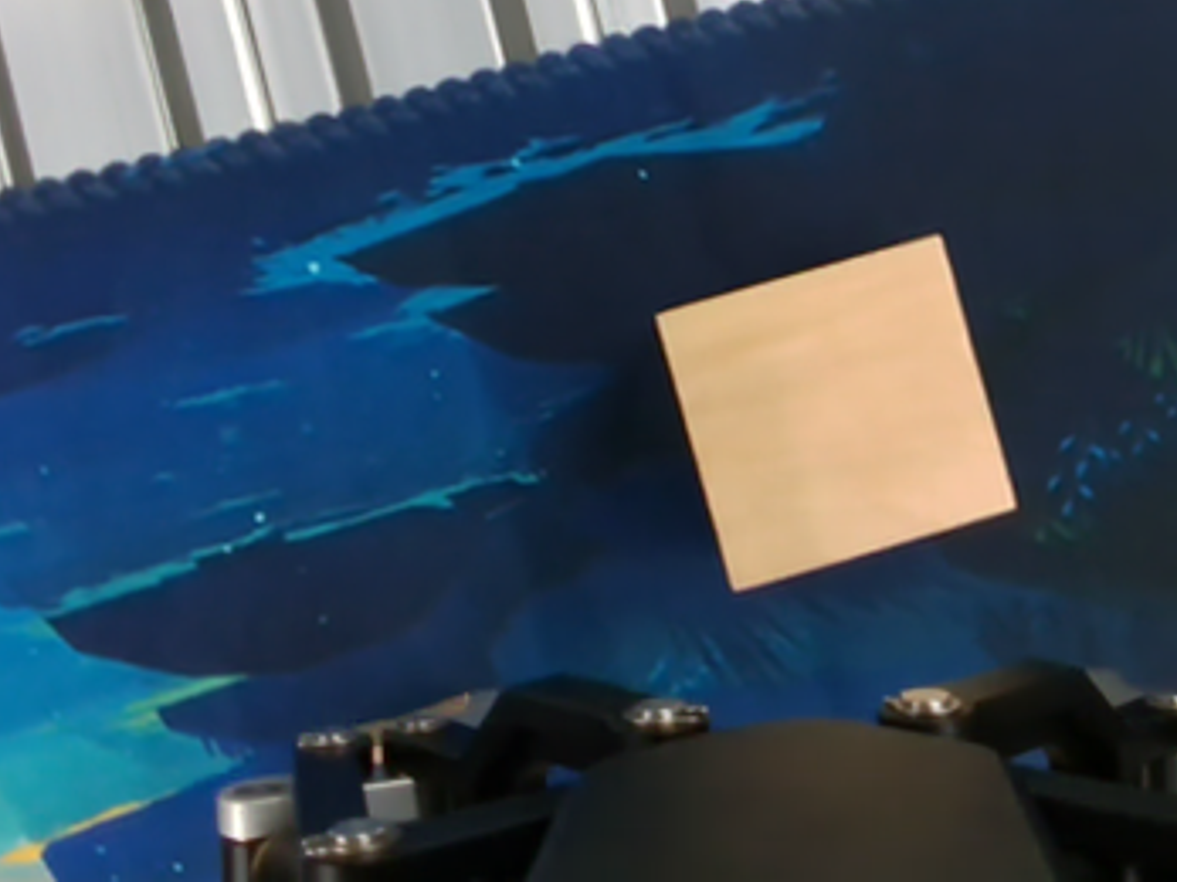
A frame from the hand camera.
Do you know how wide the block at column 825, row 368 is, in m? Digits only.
0.060
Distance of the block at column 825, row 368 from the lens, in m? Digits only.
0.312
